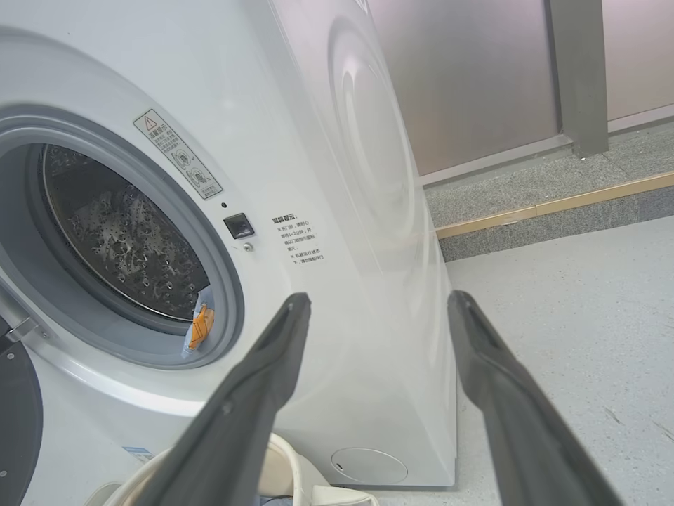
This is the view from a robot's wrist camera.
> Find the distance between the spot at pixel (635, 100) and the camera.
1) 94.5 cm
2) 139.3 cm
3) 43.5 cm
4) 64.1 cm
1
> Depth reading at the spot at pixel (290, 114)?
1) 26.8 cm
2) 13.6 cm
3) 3.5 cm
4) 6.9 cm
1
> Which is further off, the spot at pixel (161, 147) or the spot at pixel (31, 306)?
1) the spot at pixel (161, 147)
2) the spot at pixel (31, 306)
2
> how far is the spot at pixel (635, 100) from the spot at pixel (97, 373) in real life
1) 148.9 cm
2) 80.1 cm
1
> What distance is the spot at pixel (257, 385) from the camera at?
1) 7.9 cm
2) 4.9 cm
1
> When you look at this photo, can you tell me which of the two, the spot at pixel (497, 228) or the spot at pixel (97, 373), is positioned farther away from the camera that took it?
1) the spot at pixel (497, 228)
2) the spot at pixel (97, 373)
1
> how far apart the spot at pixel (497, 228) and the spot at pixel (161, 147)
1) 184.4 cm
2) 393.5 cm
3) 40.5 cm
4) 86.5 cm
4
